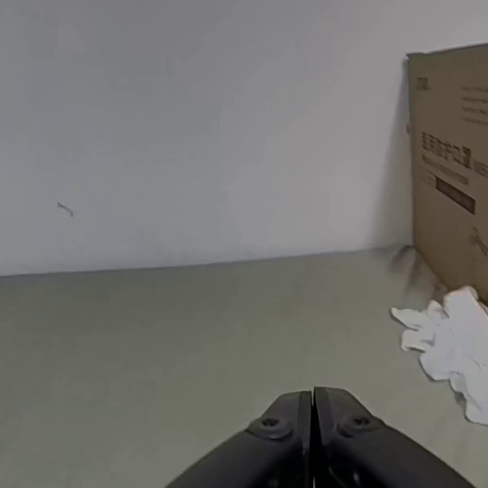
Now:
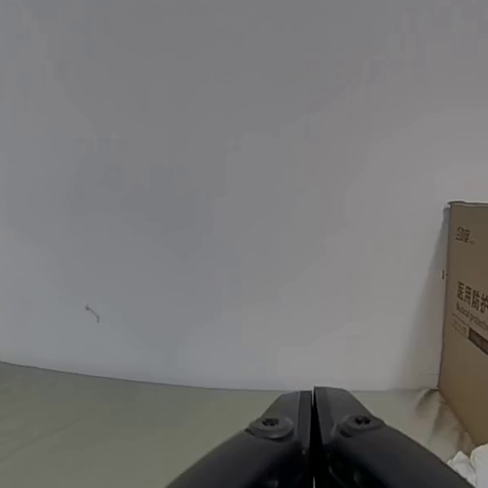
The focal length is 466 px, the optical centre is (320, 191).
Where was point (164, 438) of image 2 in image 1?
[144, 316]
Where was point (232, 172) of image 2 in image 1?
[183, 45]
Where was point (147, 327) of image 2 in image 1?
[119, 213]
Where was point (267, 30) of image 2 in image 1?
out of view
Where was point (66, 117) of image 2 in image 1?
[13, 20]
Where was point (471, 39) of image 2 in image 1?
out of view
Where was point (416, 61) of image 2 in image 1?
out of view
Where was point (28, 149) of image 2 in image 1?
out of view
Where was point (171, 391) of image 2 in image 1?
[149, 273]
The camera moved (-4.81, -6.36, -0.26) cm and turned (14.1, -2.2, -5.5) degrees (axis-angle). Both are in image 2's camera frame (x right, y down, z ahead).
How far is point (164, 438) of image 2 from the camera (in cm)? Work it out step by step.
In image 1: (144, 316)
Lens distortion: too large to triangulate
Depth: about 82.2 cm
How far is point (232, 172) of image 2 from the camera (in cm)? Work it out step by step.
In image 1: (183, 45)
Lens distortion: too large to triangulate
Depth: about 114.4 cm
